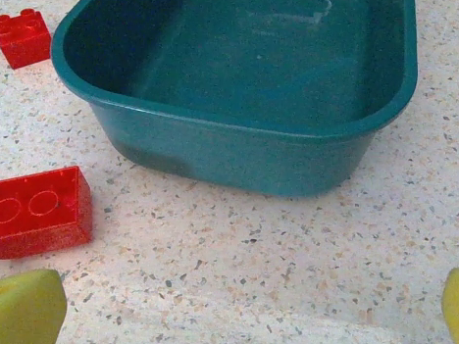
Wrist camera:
end effector lateral offset to the dark teal plastic tray at 239,54 ... Left: 0.7 cm.
forward reach from the gripper tips to the dark teal plastic tray at 239,54 ... 20.0 cm.
